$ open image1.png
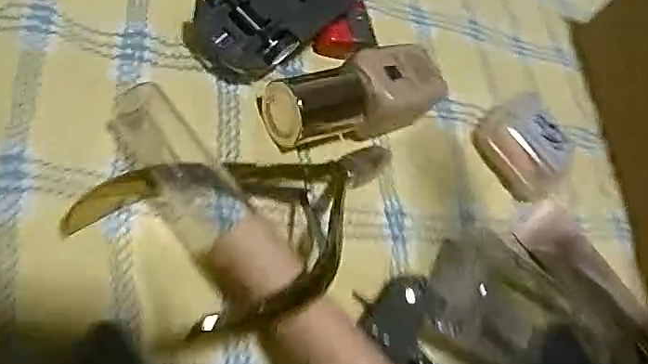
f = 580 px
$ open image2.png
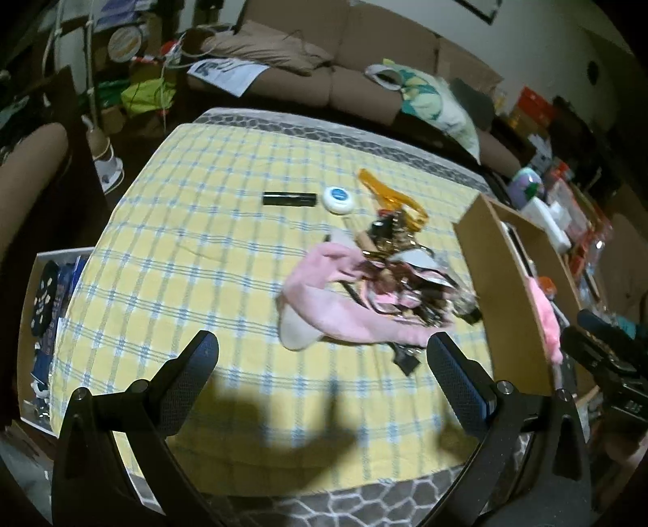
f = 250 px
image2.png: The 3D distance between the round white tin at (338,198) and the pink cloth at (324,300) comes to 6.9 inches.
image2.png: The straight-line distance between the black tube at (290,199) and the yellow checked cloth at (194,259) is 5.6 inches.
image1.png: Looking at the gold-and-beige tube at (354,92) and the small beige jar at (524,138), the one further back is the small beige jar.
